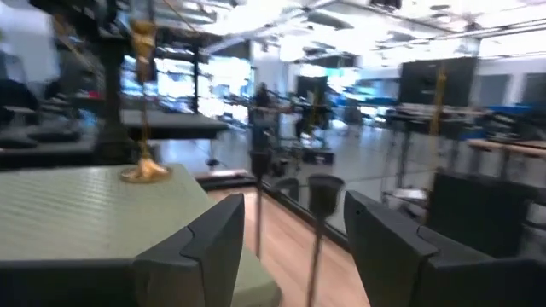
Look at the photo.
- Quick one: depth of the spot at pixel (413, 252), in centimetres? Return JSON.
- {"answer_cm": 6.4}
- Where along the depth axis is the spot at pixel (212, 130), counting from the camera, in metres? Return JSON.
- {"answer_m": 1.062}
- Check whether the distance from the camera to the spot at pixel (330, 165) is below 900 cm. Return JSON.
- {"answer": true}
